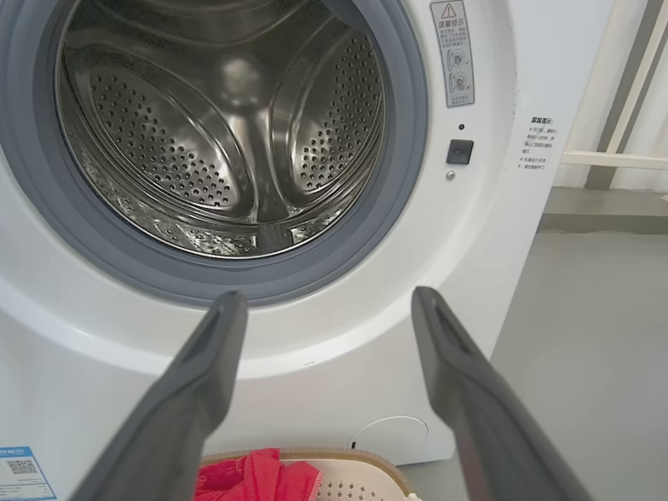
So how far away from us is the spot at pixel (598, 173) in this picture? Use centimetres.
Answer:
147.2 centimetres.
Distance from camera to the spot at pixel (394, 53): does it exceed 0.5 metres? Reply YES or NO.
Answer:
NO.
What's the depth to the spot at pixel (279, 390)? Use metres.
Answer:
0.492 metres.
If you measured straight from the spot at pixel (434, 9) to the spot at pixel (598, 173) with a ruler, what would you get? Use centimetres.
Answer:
146.8 centimetres.
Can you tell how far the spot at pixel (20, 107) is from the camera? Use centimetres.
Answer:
29.7 centimetres.
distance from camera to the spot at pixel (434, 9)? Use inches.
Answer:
12.2 inches.
